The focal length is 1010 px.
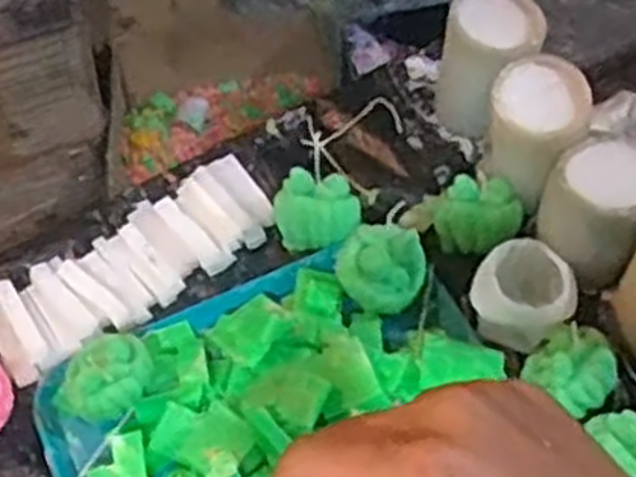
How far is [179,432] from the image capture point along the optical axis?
0.752 m

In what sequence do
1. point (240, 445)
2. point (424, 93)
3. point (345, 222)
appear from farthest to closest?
point (424, 93) > point (345, 222) > point (240, 445)

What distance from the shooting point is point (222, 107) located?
1.702m

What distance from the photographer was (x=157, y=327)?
82.9cm

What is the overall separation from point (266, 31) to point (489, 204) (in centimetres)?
93.6

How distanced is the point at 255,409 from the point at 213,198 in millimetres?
220

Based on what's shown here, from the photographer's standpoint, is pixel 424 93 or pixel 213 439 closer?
pixel 213 439

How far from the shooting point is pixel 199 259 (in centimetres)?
85.2

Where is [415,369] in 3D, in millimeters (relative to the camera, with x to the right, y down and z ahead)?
(73, 99, 774)

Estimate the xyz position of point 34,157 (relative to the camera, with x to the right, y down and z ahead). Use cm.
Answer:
(-44.0, -12.6, 153.0)

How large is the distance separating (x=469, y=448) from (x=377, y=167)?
625mm

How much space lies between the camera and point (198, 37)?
1650 millimetres

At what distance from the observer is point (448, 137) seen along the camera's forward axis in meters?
0.924

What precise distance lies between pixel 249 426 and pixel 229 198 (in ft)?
0.739

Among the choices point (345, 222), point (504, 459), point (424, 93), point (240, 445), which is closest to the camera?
point (504, 459)

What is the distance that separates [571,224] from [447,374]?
5.94 inches

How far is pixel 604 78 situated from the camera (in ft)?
5.657

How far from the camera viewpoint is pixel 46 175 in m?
1.561

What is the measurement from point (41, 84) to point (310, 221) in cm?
73.3

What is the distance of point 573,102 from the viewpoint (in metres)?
0.825

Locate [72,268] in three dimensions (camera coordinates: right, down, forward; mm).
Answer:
(-209, 25, 842)

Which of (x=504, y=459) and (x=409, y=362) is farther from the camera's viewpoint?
(x=409, y=362)

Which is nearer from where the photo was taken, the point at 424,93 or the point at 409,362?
the point at 409,362
